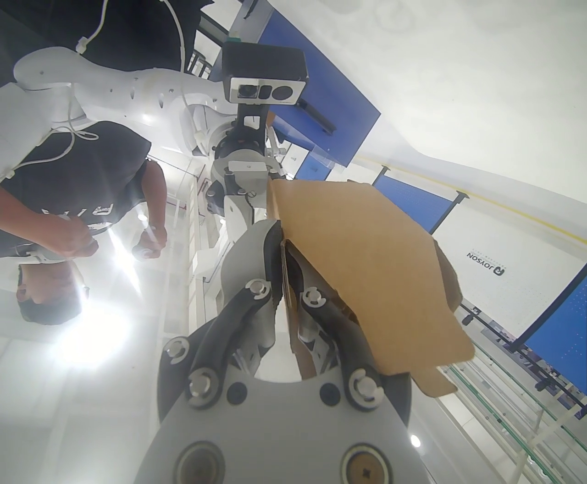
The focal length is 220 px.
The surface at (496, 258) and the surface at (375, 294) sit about 3292 millimeters from each other.
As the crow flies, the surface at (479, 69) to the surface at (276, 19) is 383 millimeters.
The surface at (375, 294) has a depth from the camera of 89 millimeters.
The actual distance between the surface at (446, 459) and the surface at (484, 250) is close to 3797 millimeters.
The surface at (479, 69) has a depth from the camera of 261 millimeters.
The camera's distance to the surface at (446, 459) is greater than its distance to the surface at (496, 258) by 1018 millimeters.
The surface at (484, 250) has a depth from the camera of 2480 millimeters.
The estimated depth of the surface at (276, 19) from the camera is 414 millimeters.
